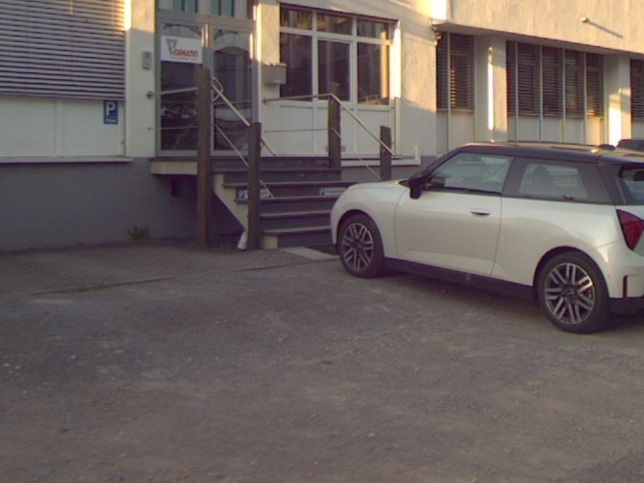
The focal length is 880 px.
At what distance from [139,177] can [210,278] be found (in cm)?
455

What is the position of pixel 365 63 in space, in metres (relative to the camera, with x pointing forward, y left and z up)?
(16.52, -0.82, 3.23)

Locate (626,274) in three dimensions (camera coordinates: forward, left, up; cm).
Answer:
(694, -236, -24)

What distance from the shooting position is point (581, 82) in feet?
71.5

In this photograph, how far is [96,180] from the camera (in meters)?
12.4

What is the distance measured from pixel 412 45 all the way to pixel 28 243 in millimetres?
8278

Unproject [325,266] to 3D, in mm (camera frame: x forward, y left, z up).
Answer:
(9668, -39, -257)

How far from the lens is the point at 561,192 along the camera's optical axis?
24.4 ft

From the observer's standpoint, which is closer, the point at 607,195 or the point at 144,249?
the point at 607,195

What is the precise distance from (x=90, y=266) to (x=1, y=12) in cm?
406

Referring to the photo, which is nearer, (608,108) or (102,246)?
(102,246)

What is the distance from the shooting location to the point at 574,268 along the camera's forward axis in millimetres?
7260

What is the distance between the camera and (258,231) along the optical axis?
11.0 metres

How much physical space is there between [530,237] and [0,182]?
7.14 meters

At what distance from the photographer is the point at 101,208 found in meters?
12.4

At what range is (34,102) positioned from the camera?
1188cm

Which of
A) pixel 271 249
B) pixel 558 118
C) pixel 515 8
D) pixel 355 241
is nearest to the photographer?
pixel 355 241

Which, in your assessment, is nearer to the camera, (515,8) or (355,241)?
(355,241)

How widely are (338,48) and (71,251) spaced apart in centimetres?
961

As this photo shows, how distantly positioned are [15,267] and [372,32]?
10554 millimetres

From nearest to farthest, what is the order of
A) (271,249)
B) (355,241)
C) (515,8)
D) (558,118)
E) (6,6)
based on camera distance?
(355,241)
(271,249)
(6,6)
(515,8)
(558,118)

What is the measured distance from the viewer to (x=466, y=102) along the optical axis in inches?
736

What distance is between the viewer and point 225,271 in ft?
30.1
